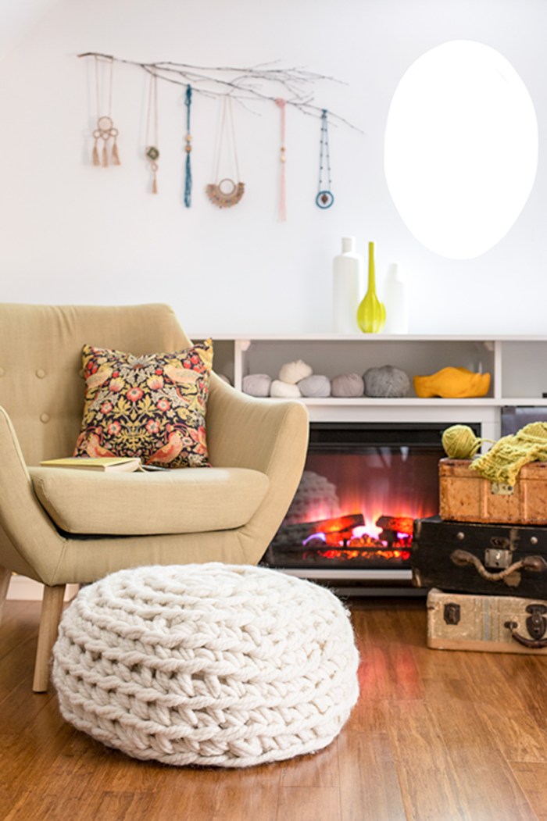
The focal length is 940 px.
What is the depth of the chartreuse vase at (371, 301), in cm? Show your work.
Endpoints: (371, 241), (371, 334)
True span: about 33.0 cm
Span in the image = 334 - 241 = 93 px
Depth = focal length * true span / span in the image = 940 * 33.0 / 93 = 333.5 cm
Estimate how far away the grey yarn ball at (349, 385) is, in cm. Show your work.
Endpoints: (330, 385), (364, 385)
True span: about 11.7 cm
Span in the image = 364 - 330 = 34 px
Depth = focal length * true span / span in the image = 940 * 11.7 / 34 = 323.5 cm
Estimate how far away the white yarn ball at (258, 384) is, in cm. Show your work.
Endpoints: (242, 385), (270, 385)
True span: about 10.2 cm
Span in the image = 270 - 242 = 28 px
Depth = focal length * true span / span in the image = 940 * 10.2 / 28 = 342.4 cm
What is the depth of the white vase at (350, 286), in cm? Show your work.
Endpoints: (348, 237), (348, 335)
True span: about 35.9 cm
Span in the image = 335 - 237 = 98 px
Depth = focal length * true span / span in the image = 940 * 35.9 / 98 = 344.3 cm
